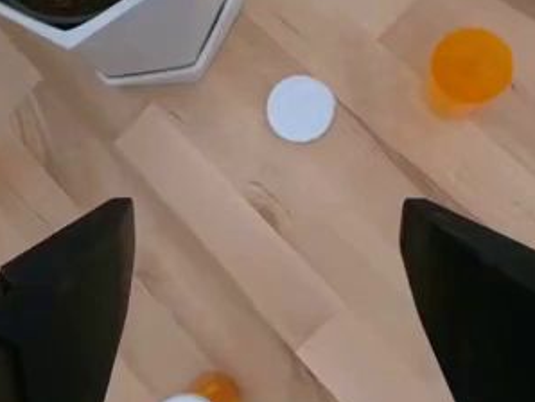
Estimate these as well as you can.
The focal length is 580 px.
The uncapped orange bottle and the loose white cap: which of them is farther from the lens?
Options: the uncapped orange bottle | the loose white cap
the loose white cap
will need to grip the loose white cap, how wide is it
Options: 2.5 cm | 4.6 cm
4.6 cm
